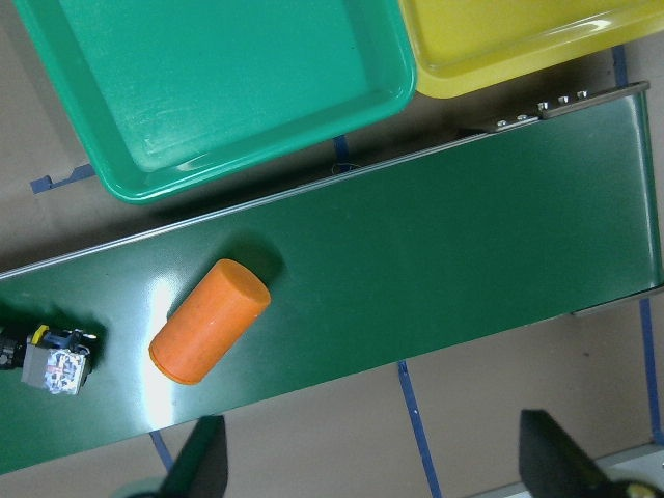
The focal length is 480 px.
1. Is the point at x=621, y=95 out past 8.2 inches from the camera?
Yes
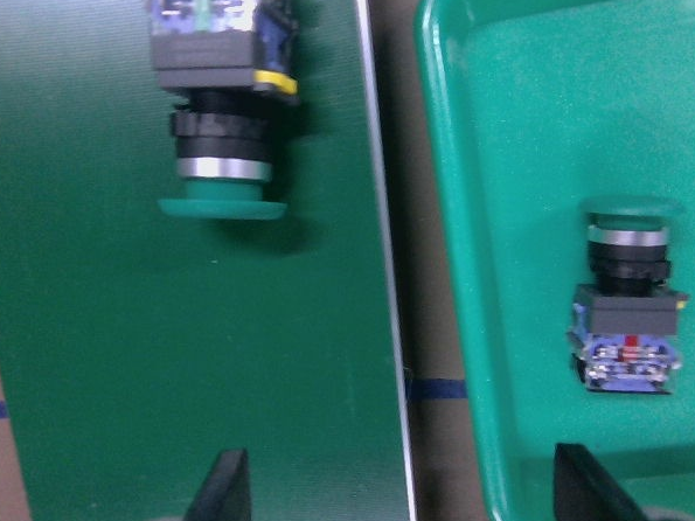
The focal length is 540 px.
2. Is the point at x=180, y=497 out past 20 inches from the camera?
No
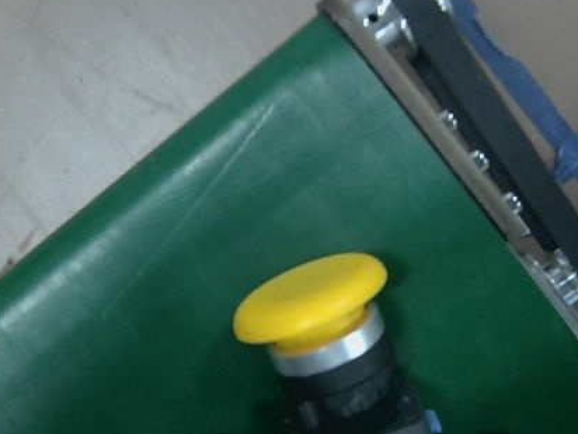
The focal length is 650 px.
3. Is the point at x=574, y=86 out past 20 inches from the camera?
No
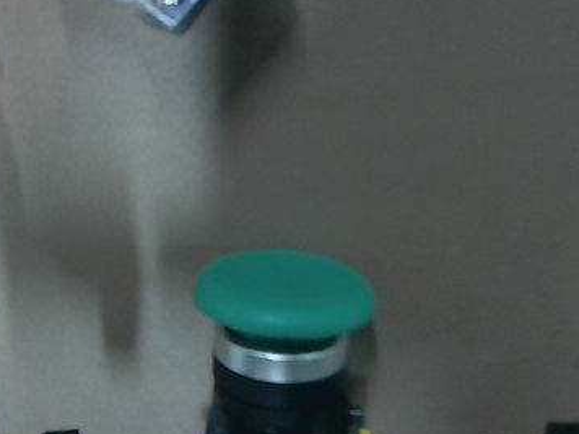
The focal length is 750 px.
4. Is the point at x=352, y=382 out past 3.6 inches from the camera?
Yes
